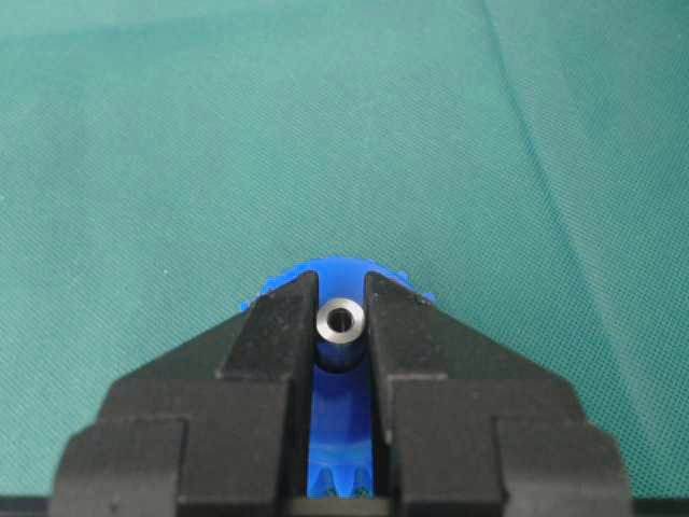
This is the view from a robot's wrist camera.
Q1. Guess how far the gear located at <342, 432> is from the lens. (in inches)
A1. 6.1 inches.

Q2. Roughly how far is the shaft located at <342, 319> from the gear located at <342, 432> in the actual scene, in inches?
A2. 1.0 inches.

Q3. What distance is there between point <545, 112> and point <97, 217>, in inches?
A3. 6.4 inches.

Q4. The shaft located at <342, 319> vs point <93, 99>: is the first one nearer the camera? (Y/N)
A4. Y.

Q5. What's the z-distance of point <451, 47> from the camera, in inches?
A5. 10.5 inches.

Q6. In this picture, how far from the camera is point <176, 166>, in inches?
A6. 9.7 inches.

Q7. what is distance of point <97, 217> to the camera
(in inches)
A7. 9.3 inches.

